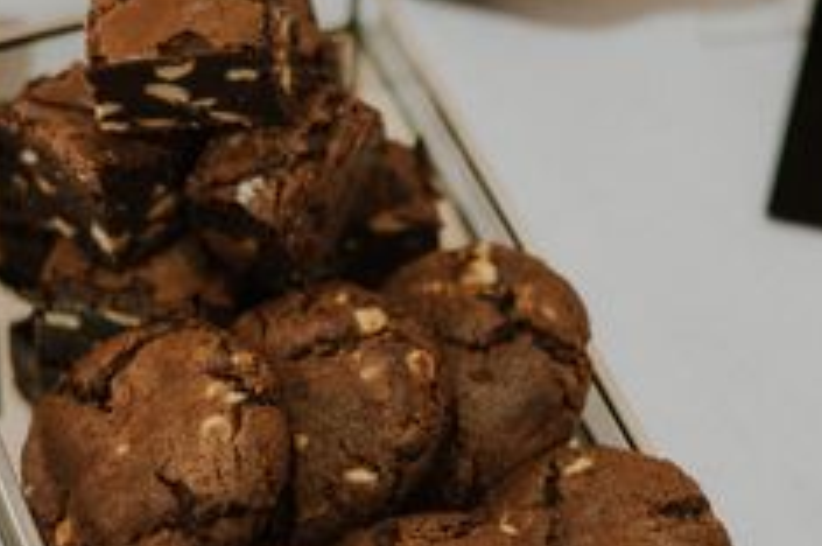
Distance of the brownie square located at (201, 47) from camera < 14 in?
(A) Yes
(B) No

B

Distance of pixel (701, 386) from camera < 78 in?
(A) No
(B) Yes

B

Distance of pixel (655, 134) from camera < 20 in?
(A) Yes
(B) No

B

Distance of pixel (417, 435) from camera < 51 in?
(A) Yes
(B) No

A

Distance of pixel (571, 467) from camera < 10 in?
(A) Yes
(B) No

B

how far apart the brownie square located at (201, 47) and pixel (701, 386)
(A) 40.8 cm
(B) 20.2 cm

B

